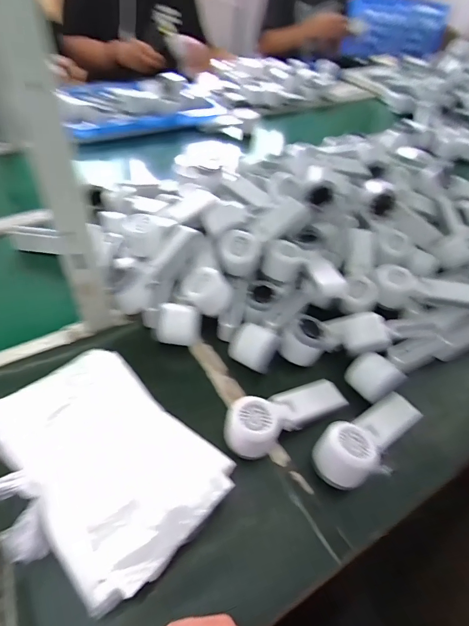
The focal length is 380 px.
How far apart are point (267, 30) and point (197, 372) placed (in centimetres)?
179.6

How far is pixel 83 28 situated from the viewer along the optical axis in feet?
4.86

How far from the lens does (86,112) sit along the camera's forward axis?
3.380ft

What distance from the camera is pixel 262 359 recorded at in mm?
526

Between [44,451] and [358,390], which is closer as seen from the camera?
[44,451]

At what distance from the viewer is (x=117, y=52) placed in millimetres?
1393

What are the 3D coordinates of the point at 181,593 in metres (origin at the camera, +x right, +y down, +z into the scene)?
(-0.053, 0.279, 0.381)

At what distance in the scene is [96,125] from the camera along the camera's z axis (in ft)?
3.43

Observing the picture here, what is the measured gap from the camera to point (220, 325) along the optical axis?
1.848ft

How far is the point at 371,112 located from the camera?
4.602ft

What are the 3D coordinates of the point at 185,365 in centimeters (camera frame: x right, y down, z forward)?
(-7.0, 7.5, 54.5)

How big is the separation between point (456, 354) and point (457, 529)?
734mm

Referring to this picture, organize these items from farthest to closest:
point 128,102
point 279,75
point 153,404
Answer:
1. point 279,75
2. point 128,102
3. point 153,404

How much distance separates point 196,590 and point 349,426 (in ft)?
0.77

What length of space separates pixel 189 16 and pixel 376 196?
4.701ft

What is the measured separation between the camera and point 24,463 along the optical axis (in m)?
0.39

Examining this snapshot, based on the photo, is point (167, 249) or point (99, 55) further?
point (99, 55)

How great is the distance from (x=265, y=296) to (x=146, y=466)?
300mm

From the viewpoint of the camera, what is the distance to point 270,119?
58.52 inches

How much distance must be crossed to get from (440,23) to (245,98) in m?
1.69

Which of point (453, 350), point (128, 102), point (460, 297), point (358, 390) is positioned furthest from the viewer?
point (128, 102)

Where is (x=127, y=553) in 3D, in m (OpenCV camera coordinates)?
(-0.100, 0.224, 0.357)

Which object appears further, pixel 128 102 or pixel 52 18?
pixel 52 18
